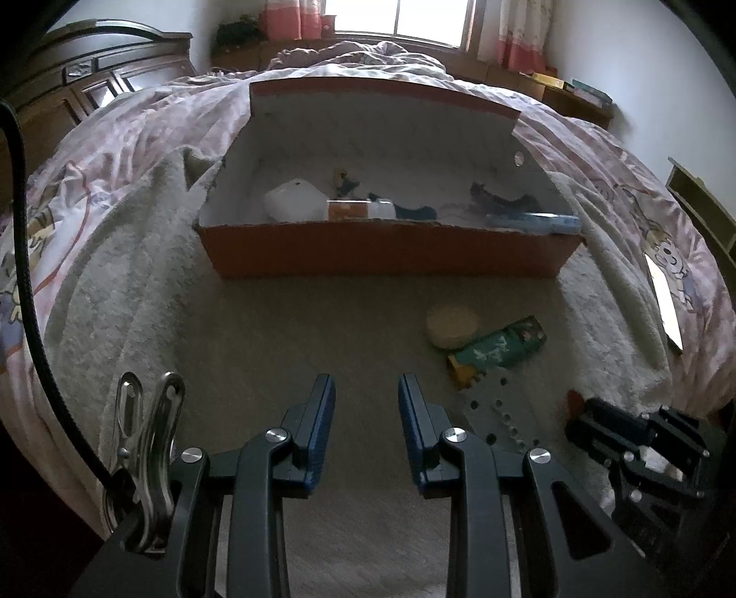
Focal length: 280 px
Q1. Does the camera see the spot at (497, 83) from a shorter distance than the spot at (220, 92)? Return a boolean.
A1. false

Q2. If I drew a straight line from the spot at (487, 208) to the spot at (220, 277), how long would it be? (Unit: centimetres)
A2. 22.1

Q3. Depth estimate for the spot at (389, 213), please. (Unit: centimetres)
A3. 16.5

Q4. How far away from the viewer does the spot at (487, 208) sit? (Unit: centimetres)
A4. 22.0

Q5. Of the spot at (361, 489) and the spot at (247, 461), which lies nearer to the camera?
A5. spot at (247, 461)

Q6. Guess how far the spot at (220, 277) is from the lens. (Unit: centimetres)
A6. 17.8

